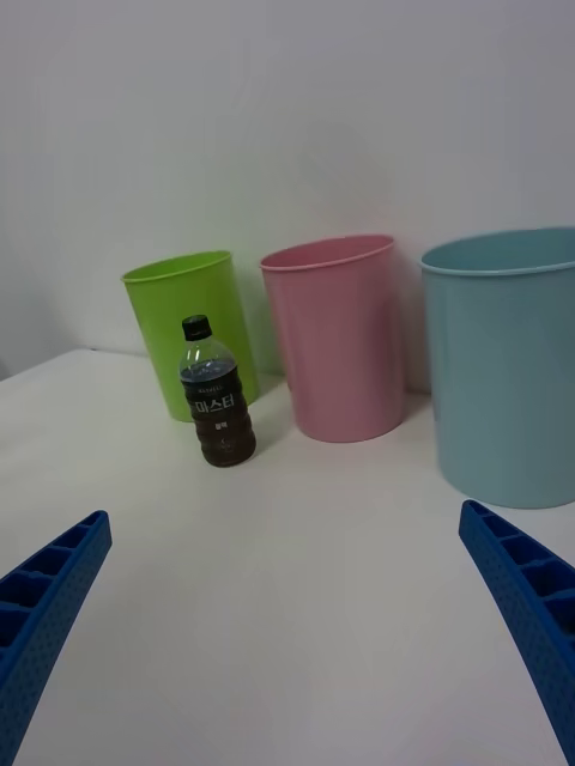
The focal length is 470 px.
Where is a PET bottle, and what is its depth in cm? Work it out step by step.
Location: (218, 394)
Edge pixels: (193, 316), (233, 466)
Size in the image = √((233 − 193)² + (466 − 316)²) = 155 px
Physical size ≈ 18.7 cm
Depth = focal length × physical size / size in the image = 470 × 18.7 / 155 = 56.7 cm
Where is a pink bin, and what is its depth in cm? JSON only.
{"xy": [333, 336], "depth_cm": 51.6}
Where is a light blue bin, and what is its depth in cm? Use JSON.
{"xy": [509, 365], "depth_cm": 36.5}
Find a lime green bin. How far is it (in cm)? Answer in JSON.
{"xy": [185, 293], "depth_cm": 61.5}
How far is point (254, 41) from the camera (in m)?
0.573
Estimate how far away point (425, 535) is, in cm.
41.3
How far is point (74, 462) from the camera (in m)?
0.656
